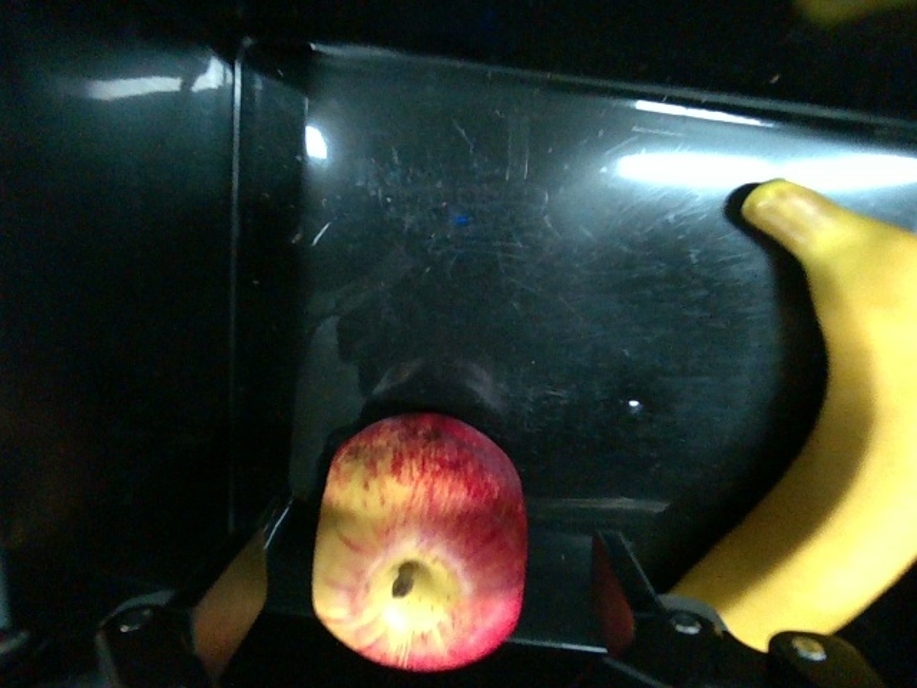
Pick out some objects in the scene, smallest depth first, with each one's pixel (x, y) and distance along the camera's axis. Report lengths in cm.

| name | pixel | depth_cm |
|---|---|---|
| red yellow apple | [420, 556] | 14.9 |
| yellow banana | [838, 528] | 17.4 |

